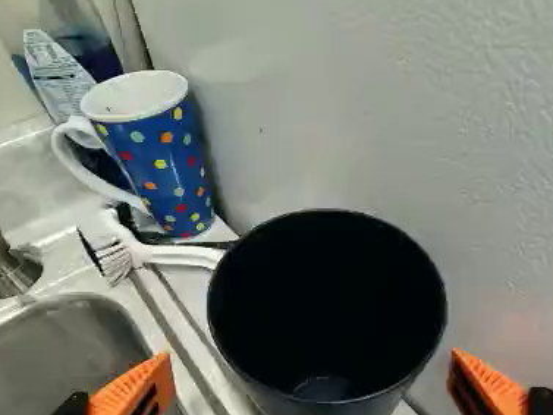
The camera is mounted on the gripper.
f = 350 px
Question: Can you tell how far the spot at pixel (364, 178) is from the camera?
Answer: approx. 0.190 m

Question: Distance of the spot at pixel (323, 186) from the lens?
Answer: approx. 0.228 m

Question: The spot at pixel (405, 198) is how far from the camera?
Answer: approx. 0.168 m

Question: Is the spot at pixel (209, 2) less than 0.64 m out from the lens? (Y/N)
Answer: Y

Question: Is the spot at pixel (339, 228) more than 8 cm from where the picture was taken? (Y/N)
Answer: Y

